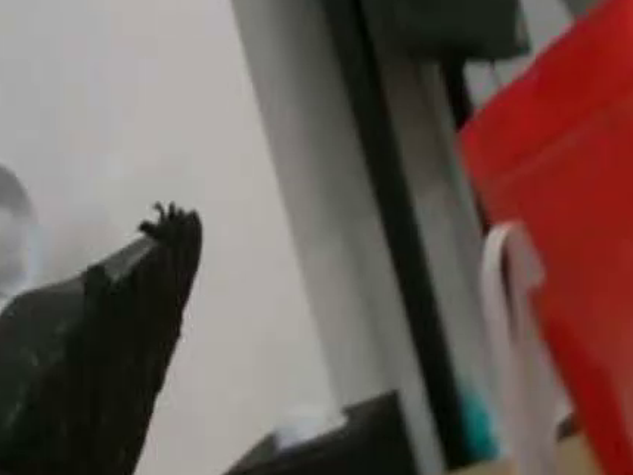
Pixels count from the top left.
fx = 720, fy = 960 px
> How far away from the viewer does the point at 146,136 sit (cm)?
101.1 centimeters
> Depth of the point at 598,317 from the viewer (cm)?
25.1 centimeters
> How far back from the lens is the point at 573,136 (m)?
0.244 meters
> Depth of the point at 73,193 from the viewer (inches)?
42.4 inches
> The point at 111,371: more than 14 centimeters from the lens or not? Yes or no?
no
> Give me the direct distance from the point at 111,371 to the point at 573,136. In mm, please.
190 millimeters
